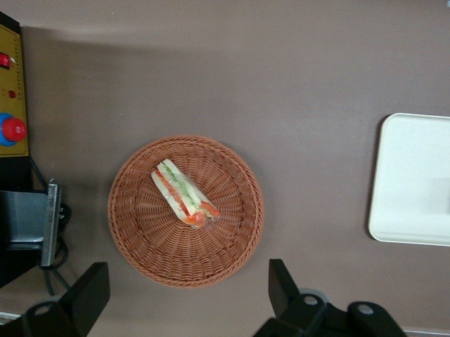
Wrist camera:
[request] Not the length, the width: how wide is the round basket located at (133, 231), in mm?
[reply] 292 millimeters.
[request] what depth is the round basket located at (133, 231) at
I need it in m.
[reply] 0.546 meters.
